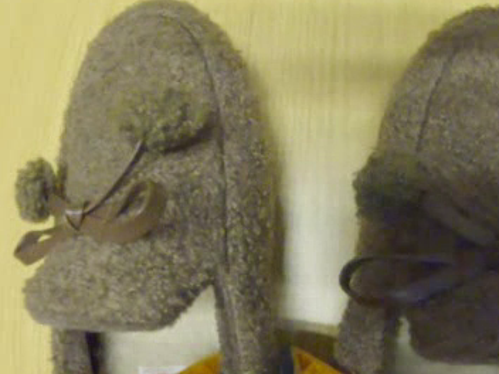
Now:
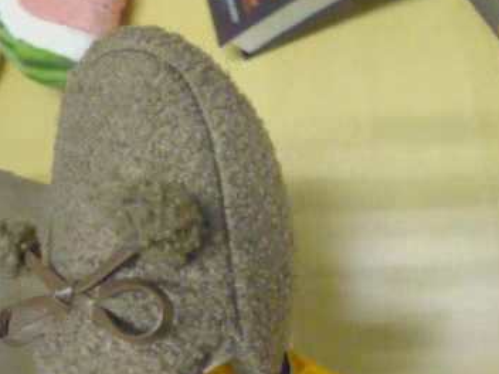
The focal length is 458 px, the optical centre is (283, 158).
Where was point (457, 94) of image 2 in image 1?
out of view
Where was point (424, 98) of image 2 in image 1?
out of view
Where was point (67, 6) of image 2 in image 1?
out of view
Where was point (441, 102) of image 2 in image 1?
out of view
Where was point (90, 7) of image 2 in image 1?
out of view
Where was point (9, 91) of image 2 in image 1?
out of view
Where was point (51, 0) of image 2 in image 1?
out of view
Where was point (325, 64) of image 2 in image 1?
out of view
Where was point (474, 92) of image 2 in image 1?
out of view
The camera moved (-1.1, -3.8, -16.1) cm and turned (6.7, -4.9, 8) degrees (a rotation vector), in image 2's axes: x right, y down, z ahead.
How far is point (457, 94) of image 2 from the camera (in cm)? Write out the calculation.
In image 1: out of view, so can't triangulate
Depth ≈ 35.6 cm
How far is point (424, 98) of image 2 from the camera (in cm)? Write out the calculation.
In image 1: out of view, so can't triangulate
Depth ≈ 36.1 cm
